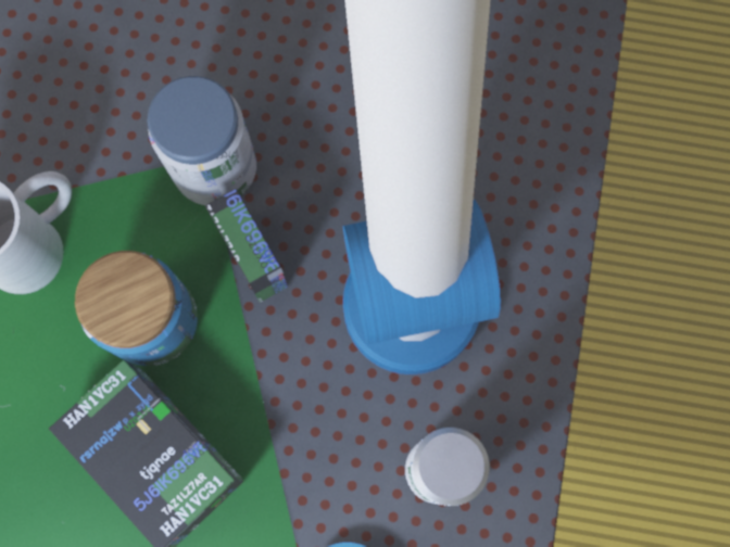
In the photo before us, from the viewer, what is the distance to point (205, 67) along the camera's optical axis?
0.908 metres

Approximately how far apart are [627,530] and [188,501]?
0.837 meters

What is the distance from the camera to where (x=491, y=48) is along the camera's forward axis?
0.912 metres

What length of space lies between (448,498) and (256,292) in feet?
0.769

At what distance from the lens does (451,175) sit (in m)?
0.549

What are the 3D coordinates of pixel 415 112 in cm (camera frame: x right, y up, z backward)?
(2.4, 7.7, -48.9)

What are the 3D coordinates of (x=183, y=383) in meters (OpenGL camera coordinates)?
(-0.150, -0.091, -0.848)

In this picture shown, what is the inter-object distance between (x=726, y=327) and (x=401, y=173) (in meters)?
1.068

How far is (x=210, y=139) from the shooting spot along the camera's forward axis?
764mm

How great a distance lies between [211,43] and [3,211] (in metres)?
0.231

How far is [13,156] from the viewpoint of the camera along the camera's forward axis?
0.890 m

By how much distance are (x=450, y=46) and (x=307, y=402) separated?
45.6 centimetres

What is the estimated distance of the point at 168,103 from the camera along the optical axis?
77.0 centimetres

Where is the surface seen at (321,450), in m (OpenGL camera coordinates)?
(-0.036, -0.145, -0.838)

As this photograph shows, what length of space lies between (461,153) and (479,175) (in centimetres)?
35.5

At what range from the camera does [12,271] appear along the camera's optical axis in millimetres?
798

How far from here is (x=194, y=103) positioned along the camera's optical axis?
2.525ft

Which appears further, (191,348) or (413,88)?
(191,348)

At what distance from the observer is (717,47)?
156.6cm
